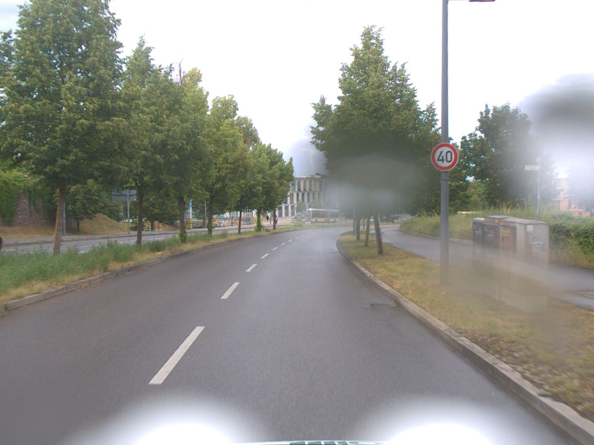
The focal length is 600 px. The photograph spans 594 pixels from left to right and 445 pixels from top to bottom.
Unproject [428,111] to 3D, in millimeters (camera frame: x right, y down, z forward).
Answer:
(5143, -4139, 23324)

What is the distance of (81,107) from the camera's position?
14.0 meters

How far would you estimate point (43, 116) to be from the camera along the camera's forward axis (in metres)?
14.3

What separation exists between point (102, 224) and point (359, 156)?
128ft

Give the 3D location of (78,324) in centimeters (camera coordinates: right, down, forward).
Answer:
(-315, 140, 871)

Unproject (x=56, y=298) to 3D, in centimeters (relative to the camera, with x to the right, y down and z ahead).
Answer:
(-455, 137, 1145)

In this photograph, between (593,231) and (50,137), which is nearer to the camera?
(50,137)

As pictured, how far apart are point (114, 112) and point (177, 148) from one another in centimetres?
766

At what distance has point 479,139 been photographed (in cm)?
4222

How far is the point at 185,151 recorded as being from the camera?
23.0 meters

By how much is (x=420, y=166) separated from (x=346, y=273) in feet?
19.0

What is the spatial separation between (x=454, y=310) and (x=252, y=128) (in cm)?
3121

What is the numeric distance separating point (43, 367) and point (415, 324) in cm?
518

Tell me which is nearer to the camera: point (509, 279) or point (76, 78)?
point (509, 279)

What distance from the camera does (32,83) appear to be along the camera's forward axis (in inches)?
572

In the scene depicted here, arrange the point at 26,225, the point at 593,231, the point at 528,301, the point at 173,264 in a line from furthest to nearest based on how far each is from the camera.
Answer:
the point at 26,225 > the point at 173,264 > the point at 593,231 > the point at 528,301

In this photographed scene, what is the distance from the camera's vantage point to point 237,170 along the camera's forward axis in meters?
36.6

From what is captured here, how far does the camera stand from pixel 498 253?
10.6 m

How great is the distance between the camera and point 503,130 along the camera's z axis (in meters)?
37.8

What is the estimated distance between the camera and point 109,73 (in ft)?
48.0

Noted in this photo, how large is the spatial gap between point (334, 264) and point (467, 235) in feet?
42.1

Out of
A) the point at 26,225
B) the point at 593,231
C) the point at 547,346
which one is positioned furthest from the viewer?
the point at 26,225

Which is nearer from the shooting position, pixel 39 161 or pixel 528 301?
pixel 528 301
